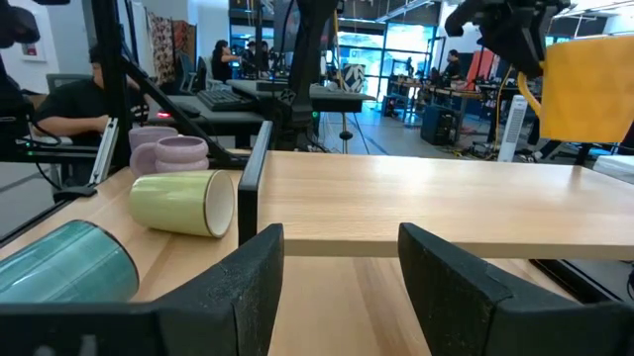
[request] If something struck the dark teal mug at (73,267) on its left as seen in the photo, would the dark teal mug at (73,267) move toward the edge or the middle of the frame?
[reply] The middle
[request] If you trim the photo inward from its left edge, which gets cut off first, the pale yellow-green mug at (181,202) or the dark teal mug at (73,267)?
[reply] The dark teal mug
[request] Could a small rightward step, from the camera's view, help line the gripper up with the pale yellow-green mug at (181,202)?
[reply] No
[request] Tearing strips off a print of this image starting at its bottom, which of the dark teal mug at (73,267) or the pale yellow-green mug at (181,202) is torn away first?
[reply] The dark teal mug
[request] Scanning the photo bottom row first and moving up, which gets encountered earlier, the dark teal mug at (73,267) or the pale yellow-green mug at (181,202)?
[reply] The dark teal mug
